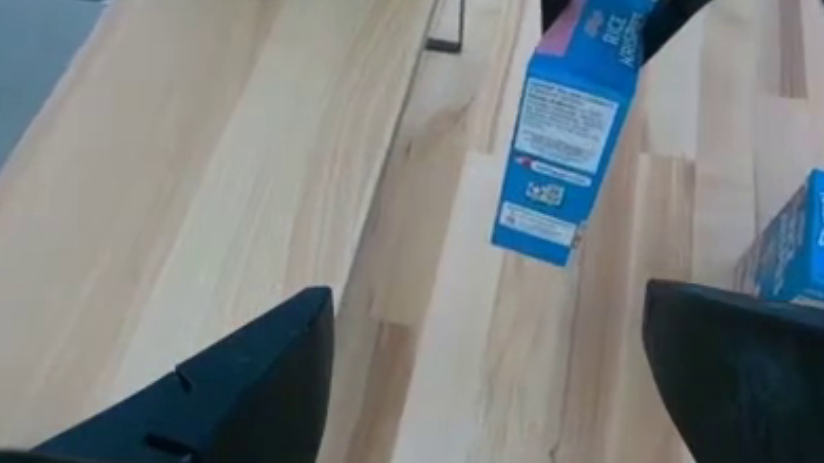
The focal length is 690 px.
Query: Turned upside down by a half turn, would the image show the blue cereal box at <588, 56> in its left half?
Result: yes
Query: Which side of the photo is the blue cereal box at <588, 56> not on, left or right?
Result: left
